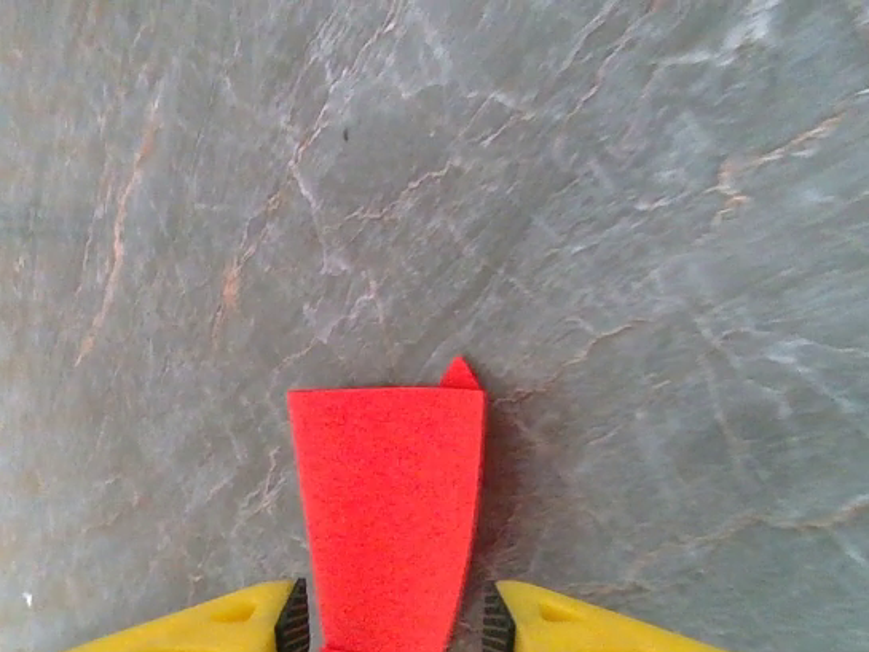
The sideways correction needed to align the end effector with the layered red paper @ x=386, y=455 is 0.3 cm left.
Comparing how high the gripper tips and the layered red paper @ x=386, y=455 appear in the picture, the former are lower.
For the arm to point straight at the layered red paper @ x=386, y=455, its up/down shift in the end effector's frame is 3.2 cm down.
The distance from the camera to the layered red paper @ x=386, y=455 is 19.1 cm.
